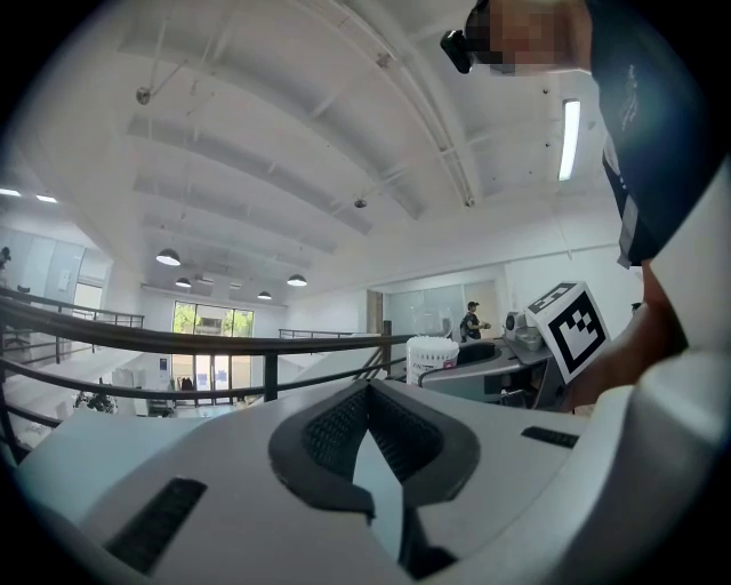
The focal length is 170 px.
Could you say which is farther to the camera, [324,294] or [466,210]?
[324,294]

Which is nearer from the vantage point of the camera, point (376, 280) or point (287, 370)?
point (376, 280)

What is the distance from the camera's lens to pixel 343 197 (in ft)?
11.453

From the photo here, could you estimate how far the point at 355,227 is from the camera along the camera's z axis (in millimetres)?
4344

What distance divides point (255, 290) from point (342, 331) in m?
4.005

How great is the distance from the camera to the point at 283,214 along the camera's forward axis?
3847mm

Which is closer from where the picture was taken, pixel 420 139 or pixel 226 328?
pixel 420 139

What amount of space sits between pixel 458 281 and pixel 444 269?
70.48 inches

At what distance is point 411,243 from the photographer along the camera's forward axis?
383.9cm

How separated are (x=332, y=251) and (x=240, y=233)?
9.396 ft

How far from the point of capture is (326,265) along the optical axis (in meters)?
5.732

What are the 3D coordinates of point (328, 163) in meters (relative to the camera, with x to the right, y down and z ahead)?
(-0.658, -2.332, 2.628)

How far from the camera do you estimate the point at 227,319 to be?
554.4cm

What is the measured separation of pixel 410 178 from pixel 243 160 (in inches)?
122.77

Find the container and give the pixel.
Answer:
[432, 357]

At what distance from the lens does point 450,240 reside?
3.264m

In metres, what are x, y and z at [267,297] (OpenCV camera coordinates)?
(-3.863, 0.145, 6.329)

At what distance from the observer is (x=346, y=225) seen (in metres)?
4.399
